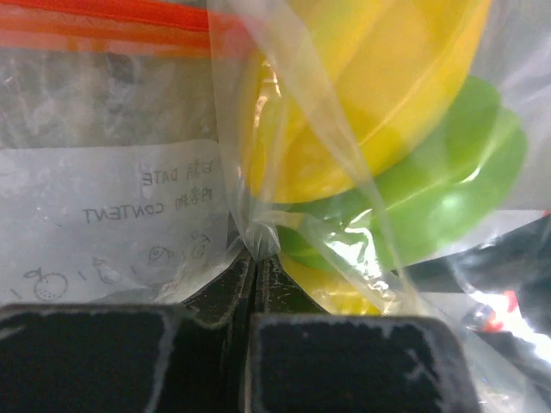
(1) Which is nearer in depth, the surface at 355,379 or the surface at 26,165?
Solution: surface at 355,379
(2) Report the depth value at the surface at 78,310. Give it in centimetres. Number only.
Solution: 3.6
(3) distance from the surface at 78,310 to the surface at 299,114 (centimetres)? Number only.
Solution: 10.7
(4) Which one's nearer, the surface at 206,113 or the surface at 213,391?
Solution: surface at 213,391
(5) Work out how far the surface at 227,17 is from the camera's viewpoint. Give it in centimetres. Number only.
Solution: 11.0
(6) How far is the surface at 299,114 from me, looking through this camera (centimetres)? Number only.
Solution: 12.7
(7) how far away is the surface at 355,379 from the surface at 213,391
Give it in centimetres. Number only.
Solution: 3.7
